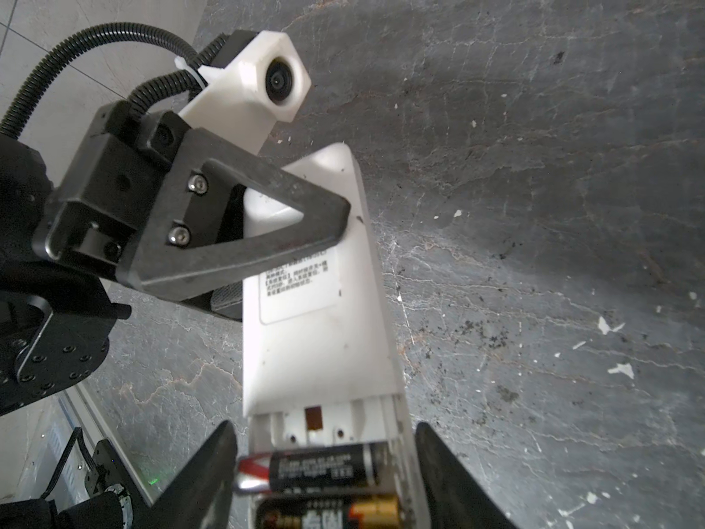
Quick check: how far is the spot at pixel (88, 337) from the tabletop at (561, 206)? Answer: 31.9cm
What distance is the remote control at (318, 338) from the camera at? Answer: 9.3cm
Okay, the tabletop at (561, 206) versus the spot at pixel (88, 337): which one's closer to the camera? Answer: The spot at pixel (88, 337)
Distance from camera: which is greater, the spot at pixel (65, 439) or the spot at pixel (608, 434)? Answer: The spot at pixel (65, 439)
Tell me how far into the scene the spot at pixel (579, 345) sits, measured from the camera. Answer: 20.0cm
